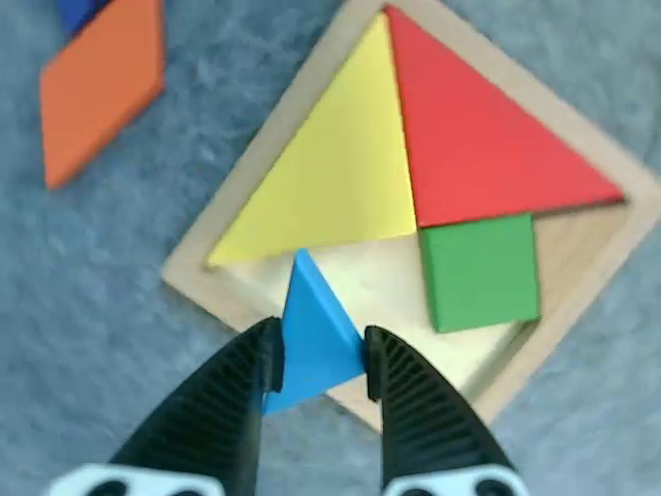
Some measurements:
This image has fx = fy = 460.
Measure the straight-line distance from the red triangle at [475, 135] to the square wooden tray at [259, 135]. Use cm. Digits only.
6.7
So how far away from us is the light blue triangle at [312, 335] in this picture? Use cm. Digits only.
11.4
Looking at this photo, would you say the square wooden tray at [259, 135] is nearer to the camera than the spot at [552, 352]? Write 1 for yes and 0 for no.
1
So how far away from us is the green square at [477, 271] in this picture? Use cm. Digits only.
15.1
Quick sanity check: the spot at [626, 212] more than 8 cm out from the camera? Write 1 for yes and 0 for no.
1
